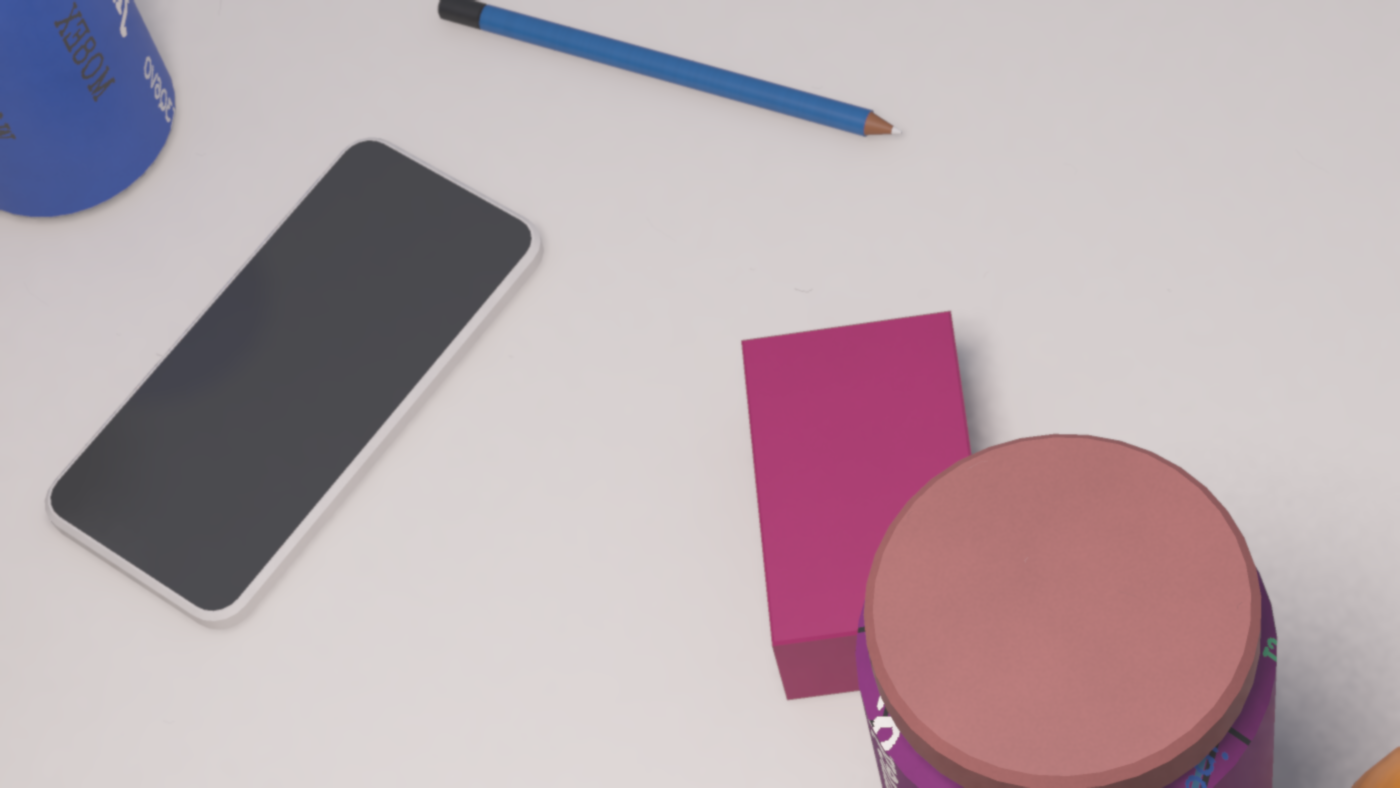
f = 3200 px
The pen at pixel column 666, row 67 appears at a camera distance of 89.1 cm.
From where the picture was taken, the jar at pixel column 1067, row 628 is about 62.8 cm away.
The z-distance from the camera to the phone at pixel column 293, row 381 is 85.5 cm.
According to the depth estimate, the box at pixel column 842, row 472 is 79.0 cm from the camera.
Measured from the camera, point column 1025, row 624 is 62.9 cm away.
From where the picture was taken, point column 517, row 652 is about 81.5 cm away.
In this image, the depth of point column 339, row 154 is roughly 89.2 cm.
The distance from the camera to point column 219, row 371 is 86.0 cm.
